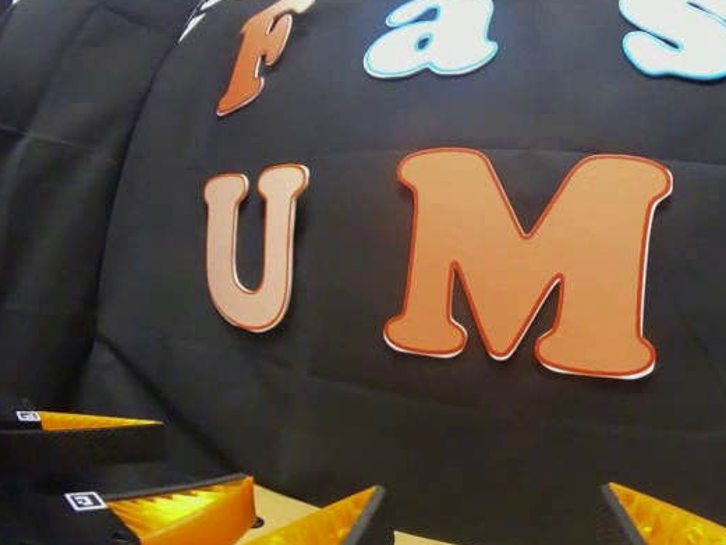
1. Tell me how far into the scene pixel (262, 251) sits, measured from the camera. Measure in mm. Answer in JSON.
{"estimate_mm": 732}
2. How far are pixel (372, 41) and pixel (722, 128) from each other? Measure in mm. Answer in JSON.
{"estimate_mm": 551}
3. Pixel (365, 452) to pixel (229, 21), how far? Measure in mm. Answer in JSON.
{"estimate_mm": 1029}
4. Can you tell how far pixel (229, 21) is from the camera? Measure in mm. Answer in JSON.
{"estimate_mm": 877}
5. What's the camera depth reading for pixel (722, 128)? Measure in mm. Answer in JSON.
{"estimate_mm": 412}
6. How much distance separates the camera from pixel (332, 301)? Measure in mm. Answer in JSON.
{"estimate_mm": 657}
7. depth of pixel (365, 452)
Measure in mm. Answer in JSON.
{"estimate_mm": 620}
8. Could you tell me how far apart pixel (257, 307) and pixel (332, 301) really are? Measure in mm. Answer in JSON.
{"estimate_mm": 142}
